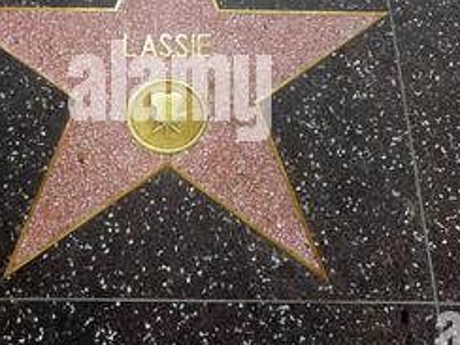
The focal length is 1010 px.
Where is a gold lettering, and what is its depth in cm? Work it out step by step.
Position in the image: (168, 46)
Edges: (123, 48), (212, 44)
Size in pixels = sqrt((212 - 123)^2 + (48 - 44)^2) = 89 px
Physical size: about 18.0 cm
Depth = focal length * physical size / size in pixels = 1010 * 18.0 / 89 = 204.3 cm
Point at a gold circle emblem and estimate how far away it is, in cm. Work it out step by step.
Position in the image: (166, 115)
Edges: (129, 106), (204, 127)
Size in pixels = sqrt((204 - 129)^2 + (127 - 106)^2) = 78 px
Physical size: about 15.4 cm
Depth = focal length * physical size / size in pixels = 1010 * 15.4 / 78 = 199.4 cm
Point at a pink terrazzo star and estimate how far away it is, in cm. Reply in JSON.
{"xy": [112, 144], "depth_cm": 195.9}
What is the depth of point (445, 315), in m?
1.854
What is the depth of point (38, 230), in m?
1.896
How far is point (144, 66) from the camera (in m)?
2.028
